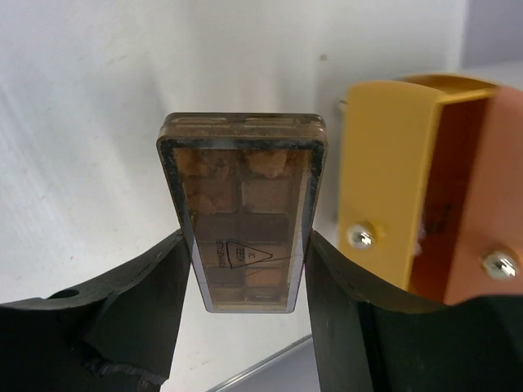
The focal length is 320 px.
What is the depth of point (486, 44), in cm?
39.1
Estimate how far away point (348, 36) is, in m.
0.339
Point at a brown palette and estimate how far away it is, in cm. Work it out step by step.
Position in the image: (242, 215)
Edges: (176, 213), (314, 213)
Span in the image = 314 − 176 = 138 px
Real span ≈ 5.4 cm
Depth = focal length × real span ÷ span in the image = 320 × 5.4 ÷ 138 = 12.5 cm
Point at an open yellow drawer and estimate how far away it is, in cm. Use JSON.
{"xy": [392, 191], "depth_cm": 22.6}
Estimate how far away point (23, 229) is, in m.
0.271
